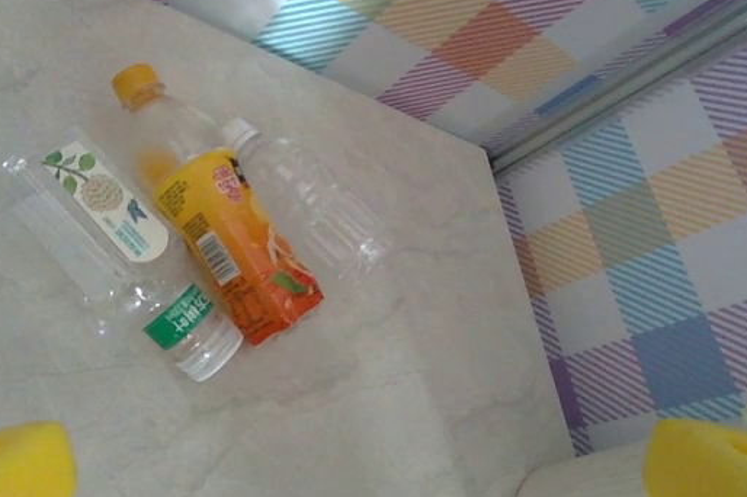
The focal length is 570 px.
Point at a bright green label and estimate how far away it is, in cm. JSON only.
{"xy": [176, 321], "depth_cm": 32.4}
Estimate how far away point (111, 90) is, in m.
0.41
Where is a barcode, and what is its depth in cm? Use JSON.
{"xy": [221, 263], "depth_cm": 36.8}
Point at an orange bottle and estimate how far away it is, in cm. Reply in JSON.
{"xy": [179, 154], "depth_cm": 36.9}
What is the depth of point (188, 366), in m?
0.34
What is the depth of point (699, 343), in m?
0.63
